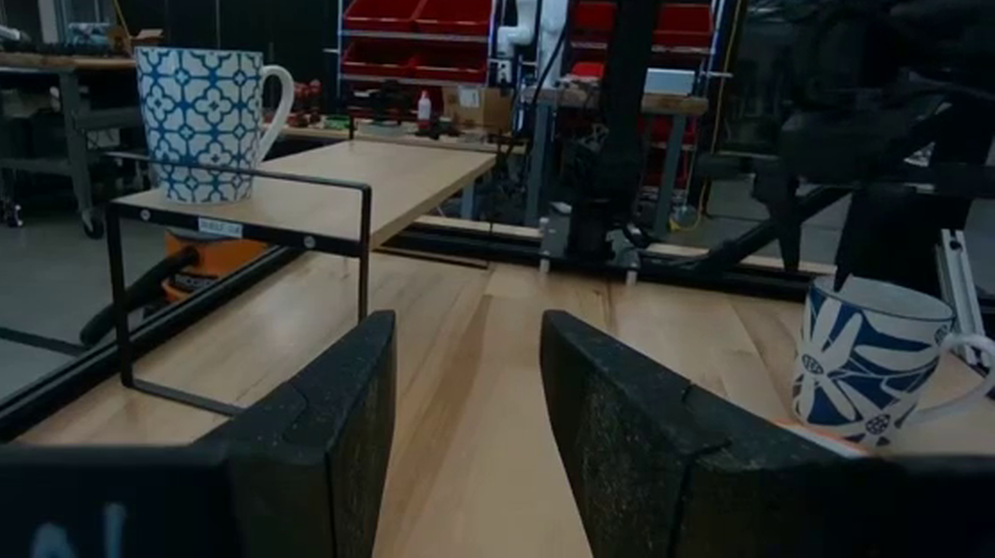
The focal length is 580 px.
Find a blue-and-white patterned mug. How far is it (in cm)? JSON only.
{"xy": [877, 337], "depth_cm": 39.2}
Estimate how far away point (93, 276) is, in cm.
276.4
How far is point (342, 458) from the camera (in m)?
0.063
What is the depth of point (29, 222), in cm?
348.6
